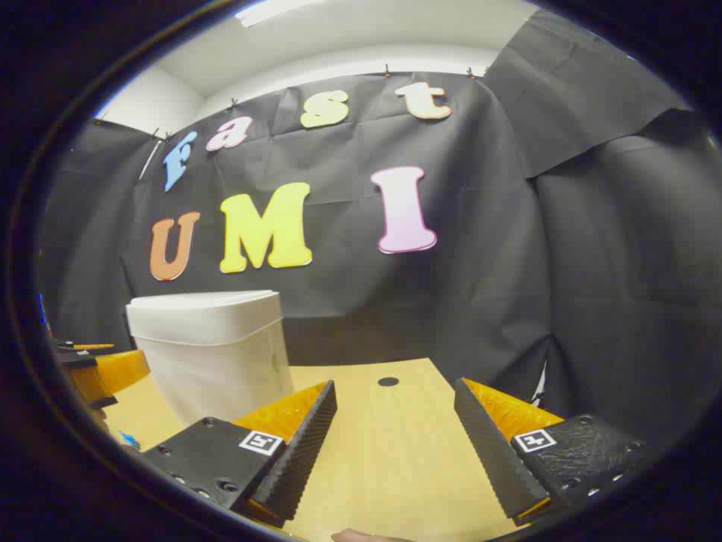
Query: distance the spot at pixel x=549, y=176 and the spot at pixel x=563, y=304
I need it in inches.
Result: Roughly 17.5in in a straight line.
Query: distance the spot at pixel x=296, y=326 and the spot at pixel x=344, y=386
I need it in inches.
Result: Roughly 10.3in in a straight line.
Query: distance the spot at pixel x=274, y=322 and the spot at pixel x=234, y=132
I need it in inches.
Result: Roughly 40.8in in a straight line.
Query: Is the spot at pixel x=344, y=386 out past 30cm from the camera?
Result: yes
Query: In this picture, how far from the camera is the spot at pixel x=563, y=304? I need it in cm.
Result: The depth is 51.6cm.
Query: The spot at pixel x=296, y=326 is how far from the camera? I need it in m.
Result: 0.721m.
